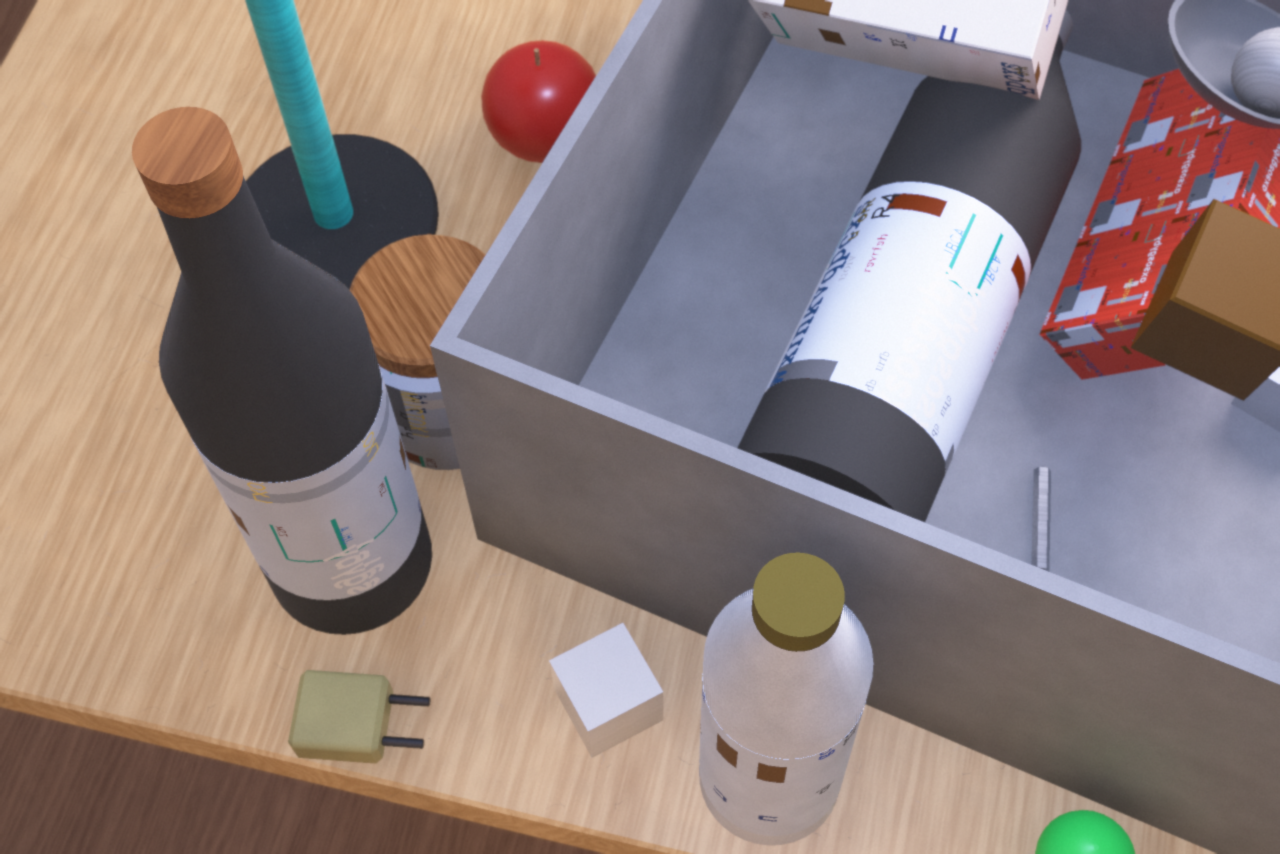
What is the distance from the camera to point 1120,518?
768 millimetres

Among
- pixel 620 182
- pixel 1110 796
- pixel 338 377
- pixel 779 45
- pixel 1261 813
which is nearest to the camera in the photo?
pixel 338 377

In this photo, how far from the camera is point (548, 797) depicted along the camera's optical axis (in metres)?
0.712

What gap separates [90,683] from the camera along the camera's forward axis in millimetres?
742

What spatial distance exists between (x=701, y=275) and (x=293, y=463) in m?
0.293

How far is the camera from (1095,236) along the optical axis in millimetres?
807

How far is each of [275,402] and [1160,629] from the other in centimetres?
31.4

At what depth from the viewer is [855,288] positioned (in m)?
0.734

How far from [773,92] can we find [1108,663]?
412 millimetres

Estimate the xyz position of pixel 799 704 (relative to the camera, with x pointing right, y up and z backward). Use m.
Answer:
(0.055, -0.095, -0.571)

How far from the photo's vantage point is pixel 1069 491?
775 millimetres

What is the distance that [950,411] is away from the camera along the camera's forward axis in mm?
719

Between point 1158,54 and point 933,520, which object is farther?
point 1158,54

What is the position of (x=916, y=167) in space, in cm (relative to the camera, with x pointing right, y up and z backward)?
(12.7, 12.0, -76.6)

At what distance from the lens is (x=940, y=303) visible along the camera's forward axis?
72.6 centimetres

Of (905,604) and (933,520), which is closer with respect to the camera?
(905,604)

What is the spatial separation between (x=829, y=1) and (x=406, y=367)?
24.7 centimetres
